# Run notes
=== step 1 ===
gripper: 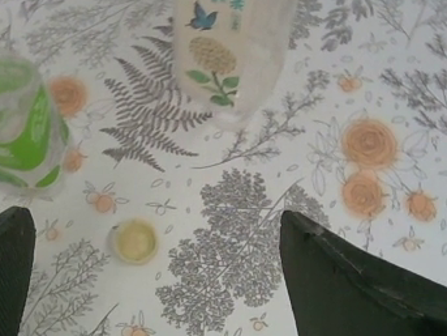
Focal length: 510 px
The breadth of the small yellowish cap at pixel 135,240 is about 3 cm.
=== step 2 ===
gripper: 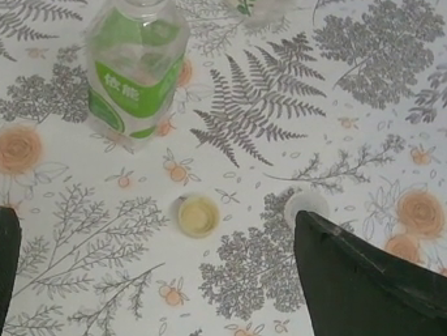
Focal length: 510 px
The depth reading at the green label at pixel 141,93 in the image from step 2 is 33 cm.
